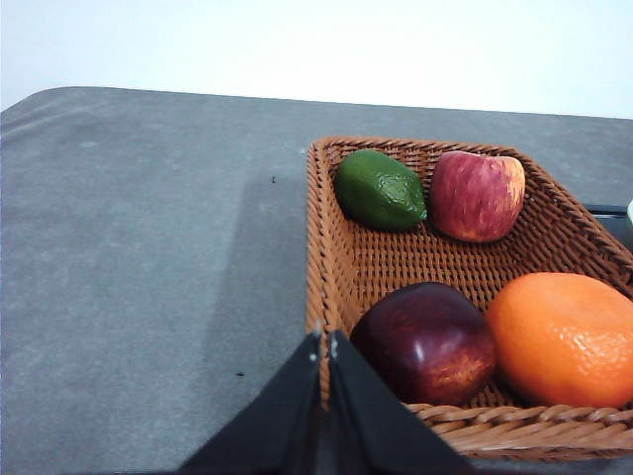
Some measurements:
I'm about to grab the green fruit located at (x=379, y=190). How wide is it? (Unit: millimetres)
57 mm.
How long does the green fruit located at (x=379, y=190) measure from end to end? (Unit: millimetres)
79 mm.
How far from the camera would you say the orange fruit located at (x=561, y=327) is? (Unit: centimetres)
21 cm.
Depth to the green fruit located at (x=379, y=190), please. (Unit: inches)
14 in.
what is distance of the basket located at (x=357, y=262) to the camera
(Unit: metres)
0.34 m.
